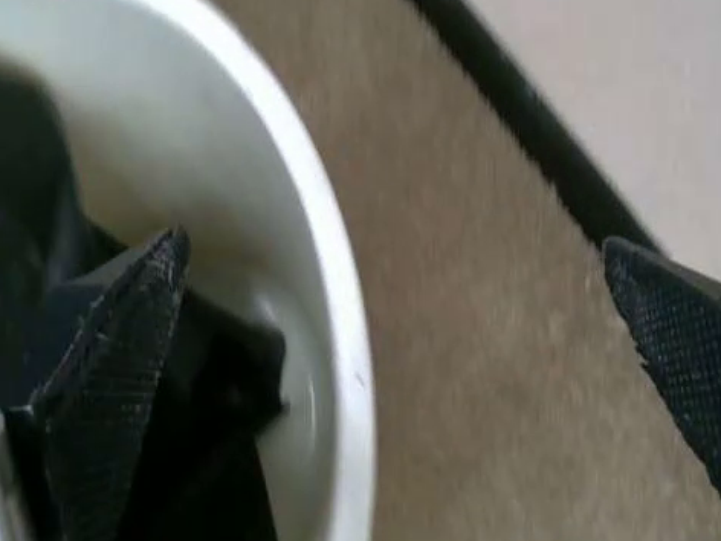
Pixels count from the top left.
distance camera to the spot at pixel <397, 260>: 0.449 m
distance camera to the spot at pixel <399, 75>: 0.471 m
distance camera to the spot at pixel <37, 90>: 0.194 m
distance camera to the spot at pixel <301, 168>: 0.166 m
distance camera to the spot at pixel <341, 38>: 0.478 m
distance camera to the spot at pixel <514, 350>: 0.436 m
